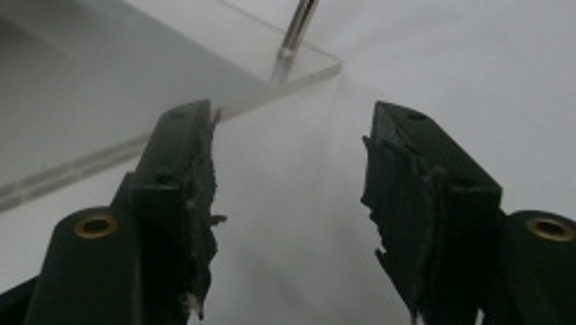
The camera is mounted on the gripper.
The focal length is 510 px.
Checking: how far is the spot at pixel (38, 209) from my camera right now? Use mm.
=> Approx. 143 millimeters
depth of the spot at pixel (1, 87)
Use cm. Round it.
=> Approx. 17 centimeters
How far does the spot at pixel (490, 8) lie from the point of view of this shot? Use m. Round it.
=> Approx. 0.20 meters
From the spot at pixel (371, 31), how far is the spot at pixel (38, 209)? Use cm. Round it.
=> Approx. 13 centimeters
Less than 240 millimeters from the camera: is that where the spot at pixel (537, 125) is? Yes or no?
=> Yes
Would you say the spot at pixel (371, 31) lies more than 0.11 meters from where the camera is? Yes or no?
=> Yes
